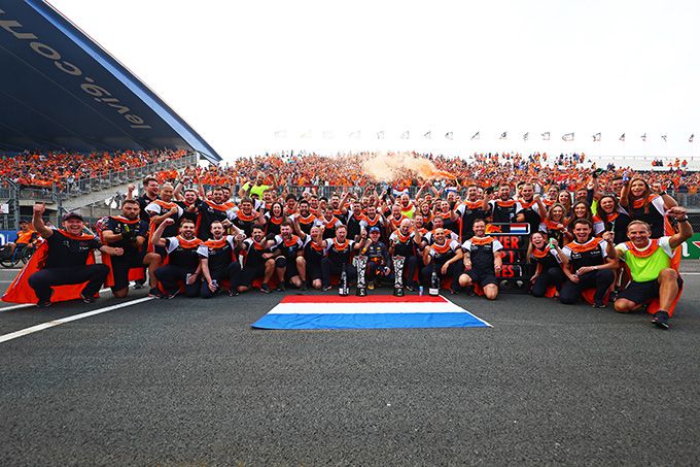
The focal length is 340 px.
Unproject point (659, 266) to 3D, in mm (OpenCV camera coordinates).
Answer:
(3918, 417, 4277)

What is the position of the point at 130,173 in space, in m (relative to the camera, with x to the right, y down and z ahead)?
(-14.01, -3.81, 21.53)

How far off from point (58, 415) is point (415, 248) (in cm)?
523

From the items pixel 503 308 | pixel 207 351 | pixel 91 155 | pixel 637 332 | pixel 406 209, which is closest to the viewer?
pixel 207 351

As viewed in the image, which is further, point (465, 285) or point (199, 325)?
point (465, 285)

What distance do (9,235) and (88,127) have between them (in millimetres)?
22633

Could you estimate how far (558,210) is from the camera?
584 centimetres

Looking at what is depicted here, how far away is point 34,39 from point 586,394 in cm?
2998

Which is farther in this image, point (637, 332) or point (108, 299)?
point (108, 299)

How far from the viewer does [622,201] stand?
5145mm

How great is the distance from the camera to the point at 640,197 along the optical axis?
4.94 m

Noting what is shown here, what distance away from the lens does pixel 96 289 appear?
4.93 m

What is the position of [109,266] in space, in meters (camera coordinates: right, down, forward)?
(-3.74, 0.51, 5.25)

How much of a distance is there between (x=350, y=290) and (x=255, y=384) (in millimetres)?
3788

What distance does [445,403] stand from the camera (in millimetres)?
2033

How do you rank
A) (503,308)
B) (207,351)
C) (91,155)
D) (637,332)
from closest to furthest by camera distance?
(207,351) < (637,332) < (503,308) < (91,155)

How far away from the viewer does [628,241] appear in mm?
4777

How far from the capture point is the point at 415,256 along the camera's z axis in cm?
611

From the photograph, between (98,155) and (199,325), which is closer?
(199,325)

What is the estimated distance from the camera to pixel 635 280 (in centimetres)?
440

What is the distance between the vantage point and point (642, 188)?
16.0 ft

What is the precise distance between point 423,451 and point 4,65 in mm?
33542

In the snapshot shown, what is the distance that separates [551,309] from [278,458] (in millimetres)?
4211
